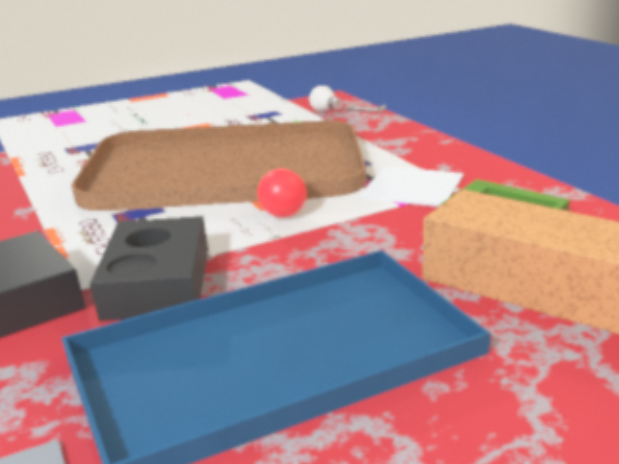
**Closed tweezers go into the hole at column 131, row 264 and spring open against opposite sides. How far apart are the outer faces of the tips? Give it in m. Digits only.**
0.03

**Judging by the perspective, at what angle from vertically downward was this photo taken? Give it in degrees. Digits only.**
65

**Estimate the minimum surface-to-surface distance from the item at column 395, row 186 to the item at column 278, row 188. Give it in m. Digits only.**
0.05

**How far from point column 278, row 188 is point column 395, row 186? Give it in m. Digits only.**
0.12

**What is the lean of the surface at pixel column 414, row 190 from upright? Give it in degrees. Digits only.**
90

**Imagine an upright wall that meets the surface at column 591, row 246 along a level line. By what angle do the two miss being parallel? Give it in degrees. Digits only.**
89

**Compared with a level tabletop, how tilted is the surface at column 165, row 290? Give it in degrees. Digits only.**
90

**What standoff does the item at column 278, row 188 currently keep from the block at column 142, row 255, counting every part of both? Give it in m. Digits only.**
0.06

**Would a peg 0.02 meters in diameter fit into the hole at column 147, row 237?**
Yes.

